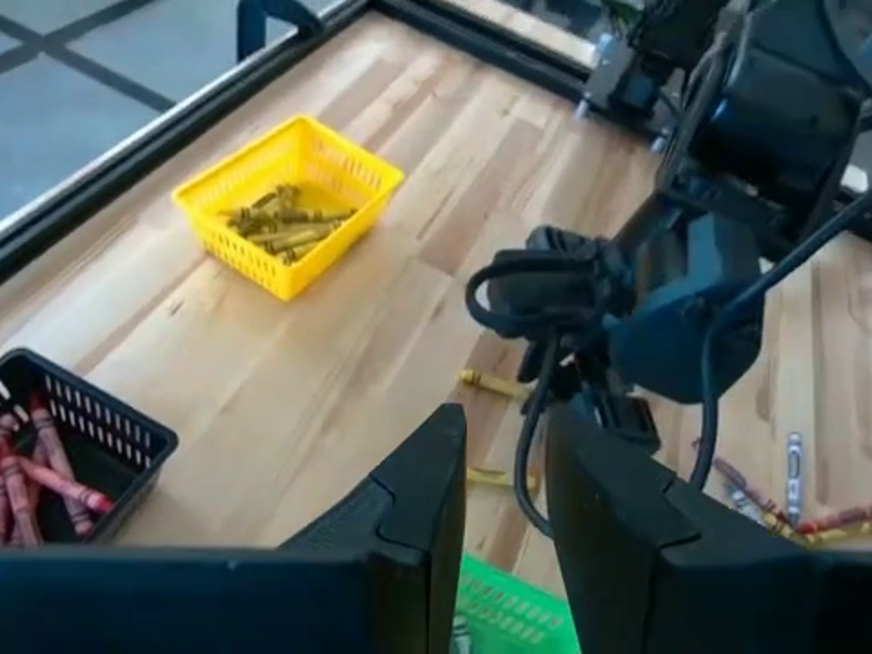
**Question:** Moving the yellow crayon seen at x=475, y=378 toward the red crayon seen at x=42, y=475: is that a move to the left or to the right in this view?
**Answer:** left

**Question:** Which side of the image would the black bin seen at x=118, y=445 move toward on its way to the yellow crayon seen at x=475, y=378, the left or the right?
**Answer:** right

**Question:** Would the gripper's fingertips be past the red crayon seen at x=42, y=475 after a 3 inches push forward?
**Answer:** no

